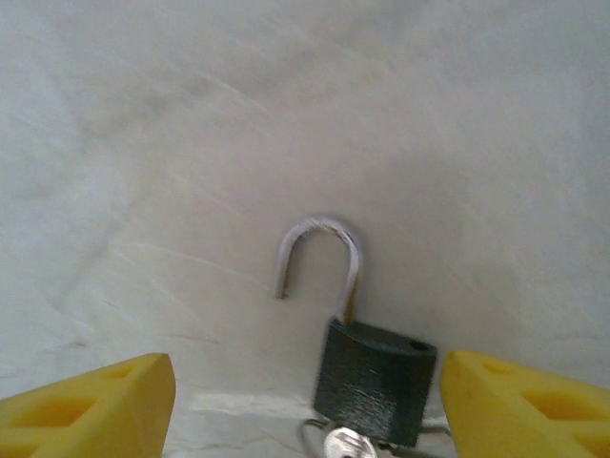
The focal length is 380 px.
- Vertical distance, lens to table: 114 millimeters
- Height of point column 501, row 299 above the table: 0 millimeters
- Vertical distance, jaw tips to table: 28 millimeters
